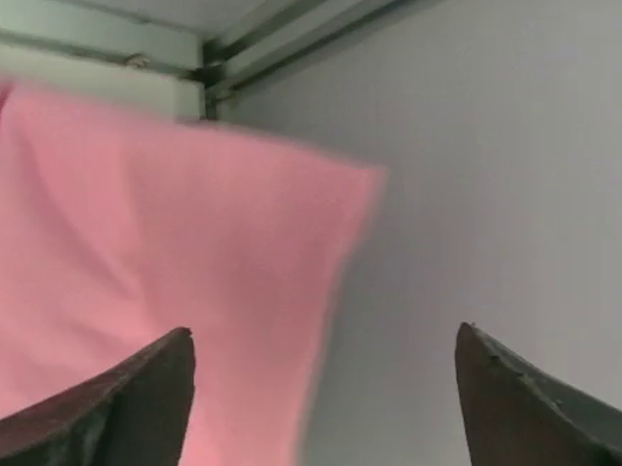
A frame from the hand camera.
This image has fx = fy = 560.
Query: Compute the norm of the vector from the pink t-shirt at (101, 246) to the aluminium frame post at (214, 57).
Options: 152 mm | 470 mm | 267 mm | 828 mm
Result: 152 mm
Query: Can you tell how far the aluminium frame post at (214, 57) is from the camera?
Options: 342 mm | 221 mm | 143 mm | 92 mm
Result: 342 mm
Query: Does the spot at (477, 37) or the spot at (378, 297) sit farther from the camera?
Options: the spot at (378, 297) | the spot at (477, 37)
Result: the spot at (378, 297)
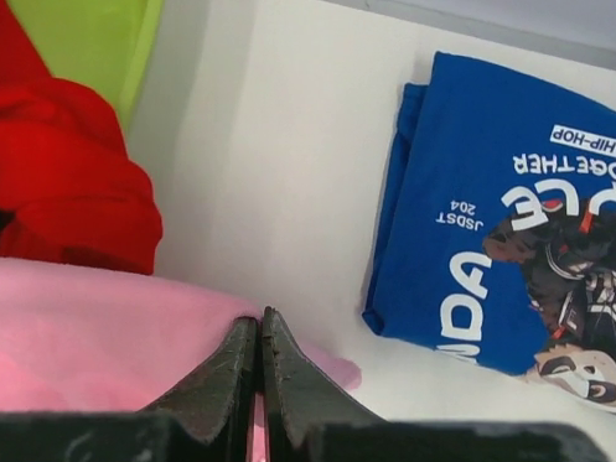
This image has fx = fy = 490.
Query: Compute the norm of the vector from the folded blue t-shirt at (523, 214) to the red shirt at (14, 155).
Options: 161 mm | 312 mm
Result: 312 mm
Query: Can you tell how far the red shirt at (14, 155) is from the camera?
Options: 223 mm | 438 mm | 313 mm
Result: 223 mm
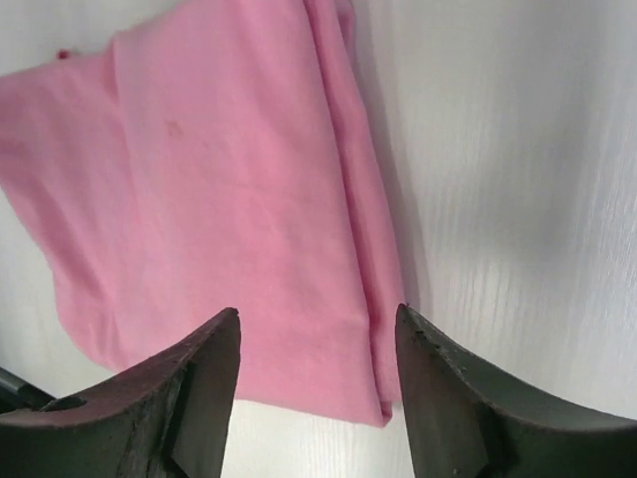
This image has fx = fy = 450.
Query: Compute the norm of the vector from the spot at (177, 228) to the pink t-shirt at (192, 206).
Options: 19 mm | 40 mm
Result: 19 mm
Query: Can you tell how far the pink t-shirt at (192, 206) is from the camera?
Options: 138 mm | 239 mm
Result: 239 mm
